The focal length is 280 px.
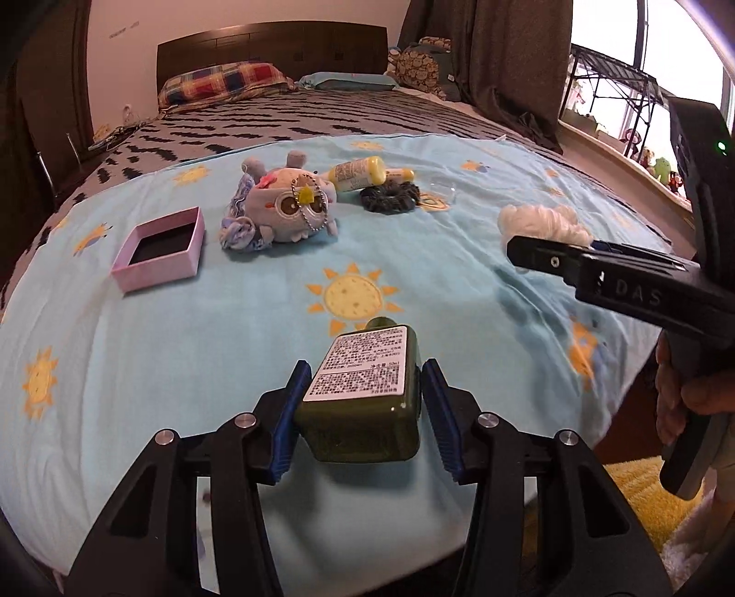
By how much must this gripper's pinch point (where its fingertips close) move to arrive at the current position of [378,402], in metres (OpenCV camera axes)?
(0.004, -0.002, -0.048)

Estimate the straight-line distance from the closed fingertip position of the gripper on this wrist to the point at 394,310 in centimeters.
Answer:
6.1

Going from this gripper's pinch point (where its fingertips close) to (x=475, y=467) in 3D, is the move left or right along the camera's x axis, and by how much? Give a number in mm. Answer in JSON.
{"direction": "right", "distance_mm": 27}

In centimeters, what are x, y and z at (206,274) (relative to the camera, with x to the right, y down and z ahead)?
(-12.5, -1.6, 19.2)

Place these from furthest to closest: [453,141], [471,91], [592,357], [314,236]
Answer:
1. [471,91]
2. [453,141]
3. [314,236]
4. [592,357]

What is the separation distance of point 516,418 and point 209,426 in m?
0.166

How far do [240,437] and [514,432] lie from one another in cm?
7.5

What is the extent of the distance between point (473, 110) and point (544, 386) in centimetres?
146.3

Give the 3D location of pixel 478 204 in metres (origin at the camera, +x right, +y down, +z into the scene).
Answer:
(0.127, -0.105, 0.297)

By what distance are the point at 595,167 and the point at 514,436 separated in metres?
1.336

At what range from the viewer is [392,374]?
0.094 metres

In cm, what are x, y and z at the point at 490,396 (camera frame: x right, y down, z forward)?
(6.9, 5.6, 14.2)

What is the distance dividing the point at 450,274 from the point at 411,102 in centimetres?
119.1

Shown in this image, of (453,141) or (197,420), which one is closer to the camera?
(197,420)

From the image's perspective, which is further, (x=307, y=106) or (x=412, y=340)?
(x=307, y=106)

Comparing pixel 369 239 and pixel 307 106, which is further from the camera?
pixel 307 106

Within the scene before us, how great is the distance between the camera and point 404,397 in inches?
3.30

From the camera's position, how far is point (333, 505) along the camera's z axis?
102mm

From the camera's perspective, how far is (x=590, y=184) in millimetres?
528

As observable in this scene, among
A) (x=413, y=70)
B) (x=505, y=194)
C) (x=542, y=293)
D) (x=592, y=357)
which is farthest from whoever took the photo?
(x=413, y=70)

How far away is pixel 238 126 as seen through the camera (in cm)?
59.2

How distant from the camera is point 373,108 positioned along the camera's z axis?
780 millimetres

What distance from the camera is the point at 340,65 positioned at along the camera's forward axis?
52.52 inches

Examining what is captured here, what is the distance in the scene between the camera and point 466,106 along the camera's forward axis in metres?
1.193

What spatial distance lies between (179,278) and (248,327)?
0.261 feet

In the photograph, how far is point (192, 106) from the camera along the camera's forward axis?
901mm

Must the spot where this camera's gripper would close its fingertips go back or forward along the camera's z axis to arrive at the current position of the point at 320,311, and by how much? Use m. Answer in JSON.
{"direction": "forward", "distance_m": 0.047}
